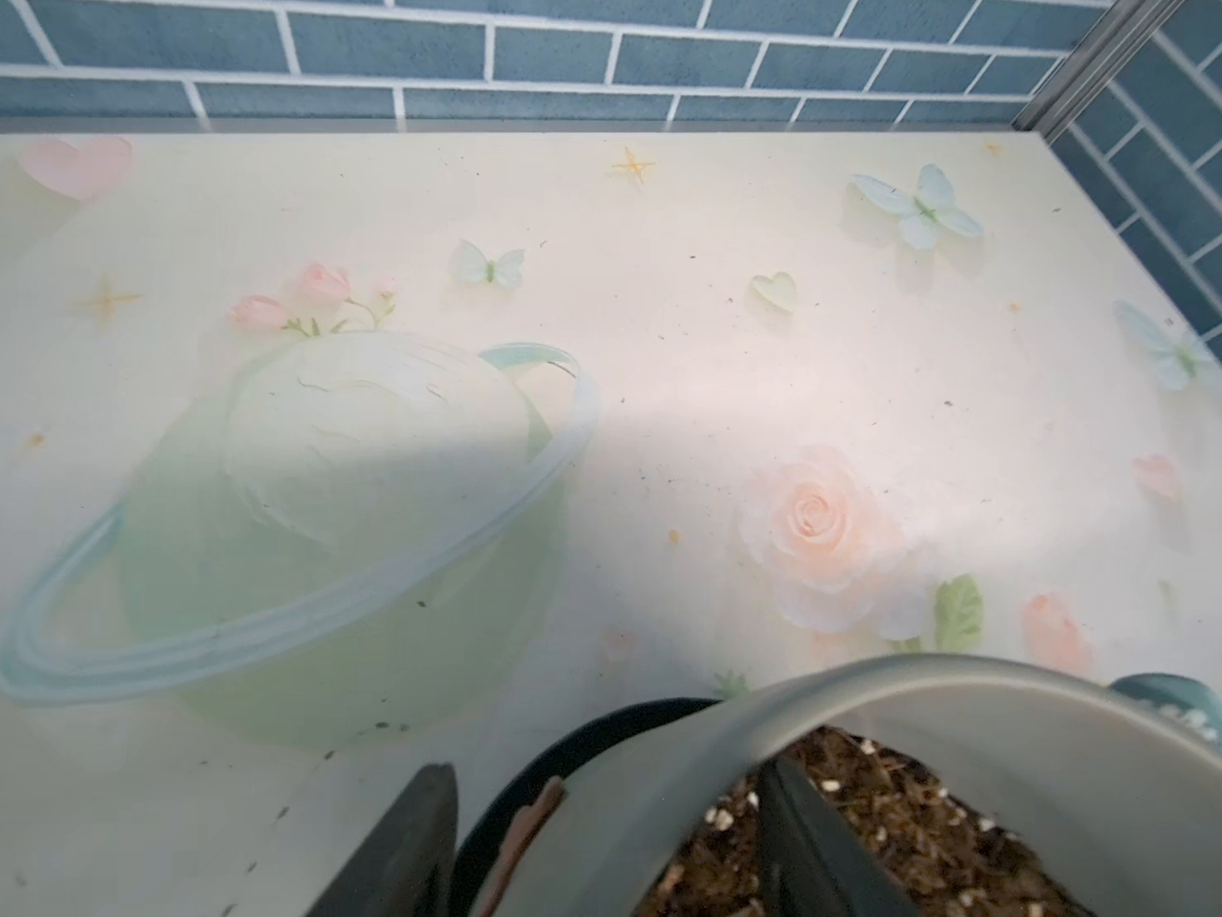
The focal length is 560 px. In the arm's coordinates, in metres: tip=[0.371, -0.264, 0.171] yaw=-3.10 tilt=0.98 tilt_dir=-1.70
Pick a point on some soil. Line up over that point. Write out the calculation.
Soil: at (966, 866)
Spot straight below the gripper: (514, 770)
Error right in the picture ≈ 0.123 m
Error up in the picture ≈ -0.024 m
Picture right, in the arm's axes = (cos(yaw), sin(yaw)) = (cos(-3.10), sin(-3.10)) = (-0.999, -0.042)
Picture up, in the arm's axes = (-sin(yaw), cos(yaw)) = (0.042, -0.999)
Move = error right × picture right + error up × picture up = 0.123 × (-0.999, -0.042) + (-0.024) × (0.042, -0.999) = (-0.124, 0.019) m
Target = tip + move = (0.371, -0.264) + (-0.124, 0.019) = (0.247, -0.245) m
Distance to move = √((-0.124)² + 0.019²) = 0.125 m
Lined up already (within 0.02 m)? 0.125 ≥ 0.02, so no
